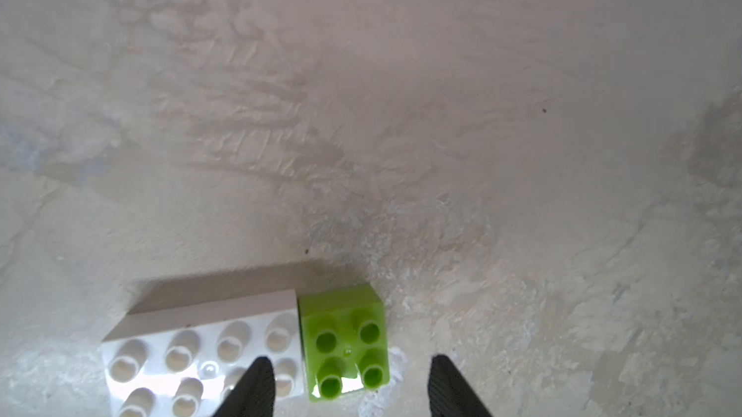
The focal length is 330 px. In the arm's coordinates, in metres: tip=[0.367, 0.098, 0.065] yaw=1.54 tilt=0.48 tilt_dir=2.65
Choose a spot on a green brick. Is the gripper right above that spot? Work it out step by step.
Green brick: at (342, 323)
Where the gripper would land: (336, 333)
Error right in the picture ≈ 0.003 m
Error up in the picture ≈ 0.003 m
Picture right, in the arm's axes = (cos(yaw), sin(yaw)) = (cos(1.54), sin(1.54)) = (0.031, 1.000)
Picture up, in the arm's axes = (-sin(yaw), cos(yaw)) = (-1.000, 0.031)
Move = error right × picture right + error up × picture up = 0.003 × (0.031, 1.000) + 0.003 × (-1.000, 0.031) = (-0.003, 0.003) m
Goal = tip + move = (0.367, 0.098) + (-0.003, 0.003) = (0.364, 0.101) m
Distance to move = √((-0.003)² + 0.003²) = 0.004 m
Lined up (within 0.02 m)? 0.004 < 0.02, so yes
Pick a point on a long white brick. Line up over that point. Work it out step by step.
Long white brick: at (190, 359)
Where the gripper would land: (336, 333)
Error right in the picture ≈ -0.050 m
Error up in the picture ≈ -0.004 m
Picture right, in the arm's axes = (cos(yaw), sin(yaw)) = (cos(1.54), sin(1.54)) = (0.031, 1.000)
Picture up, in the arm's axes = (-sin(yaw), cos(yaw)) = (-1.000, 0.031)
Move = error right × picture right + error up × picture up = -0.050 × (0.031, 1.000) + (-0.004) × (-1.000, 0.031) = (0.002, -0.050) m
Goal = tip + move = (0.367, 0.098) + (0.002, -0.050) = (0.369, 0.048) m
Distance to move = √(0.002² + (-0.050)²) = 0.050 m
Lined up already (within 0.02 m)? 0.050 ≥ 0.02, so no
